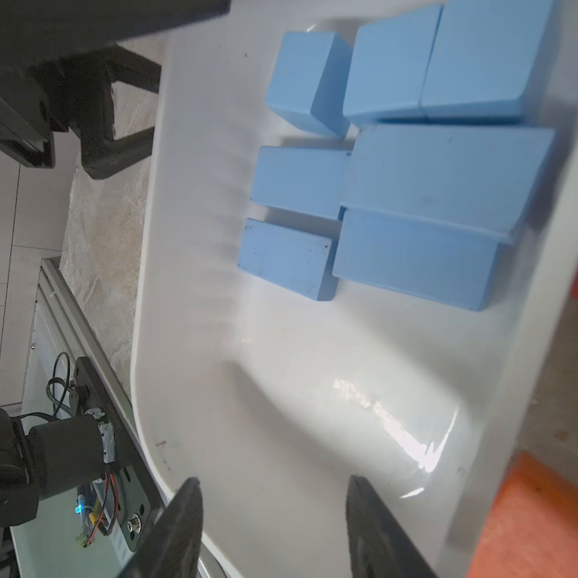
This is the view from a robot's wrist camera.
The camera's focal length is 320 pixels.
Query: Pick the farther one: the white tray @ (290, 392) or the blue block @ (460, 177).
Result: the white tray
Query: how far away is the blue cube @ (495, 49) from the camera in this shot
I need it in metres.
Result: 0.097 metres
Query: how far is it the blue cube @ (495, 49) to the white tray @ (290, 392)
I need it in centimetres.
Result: 16.1 centimetres
